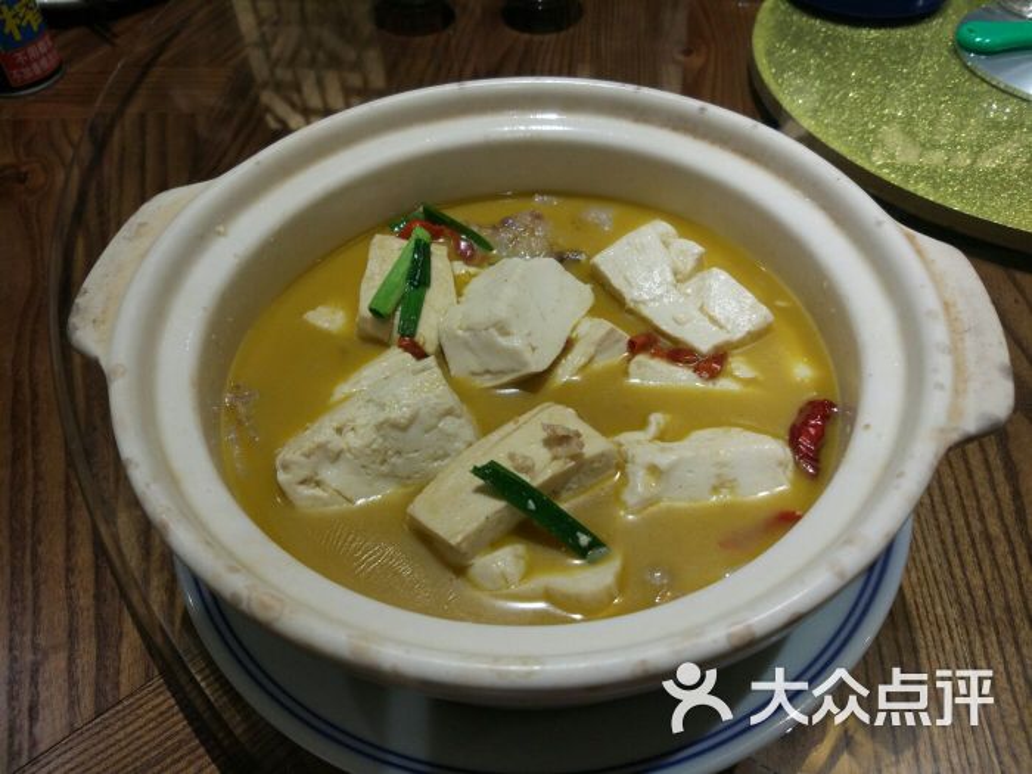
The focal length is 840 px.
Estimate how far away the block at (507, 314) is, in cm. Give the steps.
Endpoints: (555, 259), (469, 383)
True size: about 4.8 cm
Size in the image = sqrt((555 - 469)^2 + (383 - 259)^2) = 151 px
Depth = focal length * true size / size in the image = 840 * 4.8 / 151 = 26.7 cm
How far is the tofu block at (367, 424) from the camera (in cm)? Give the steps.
Endpoints: (294, 505), (445, 378)
True size: about 5.7 cm
Size in the image = sqrt((445 - 294)^2 + (505 - 378)^2) = 197 px
Depth = focal length * true size / size in the image = 840 * 5.7 / 197 = 24.3 cm
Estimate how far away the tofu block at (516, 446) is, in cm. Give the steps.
Endpoints: (421, 535), (592, 426)
True size: about 5.6 cm
Size in the image = sqrt((592 - 421)^2 + (535 - 426)^2) = 203 px
Depth = focal length * true size / size in the image = 840 * 5.6 / 203 = 23.2 cm
